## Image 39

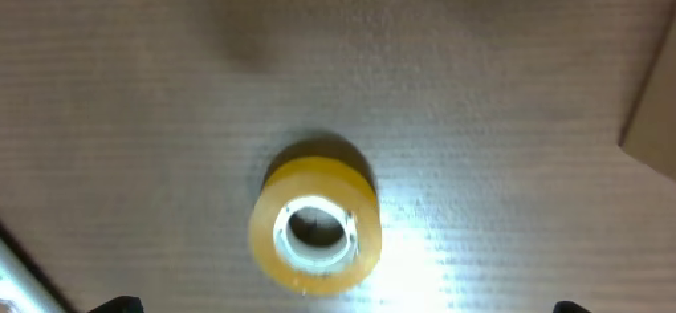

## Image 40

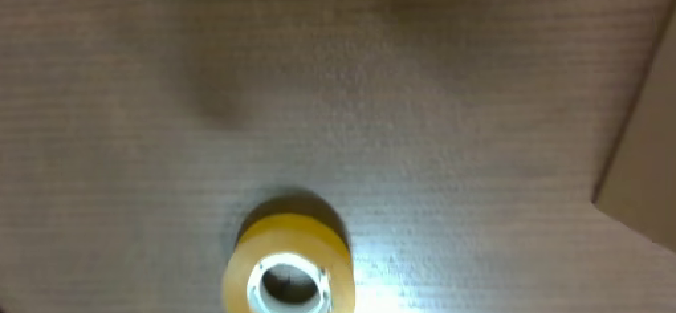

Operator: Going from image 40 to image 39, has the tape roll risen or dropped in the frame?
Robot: Risen.
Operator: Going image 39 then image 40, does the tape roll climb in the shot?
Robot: No.
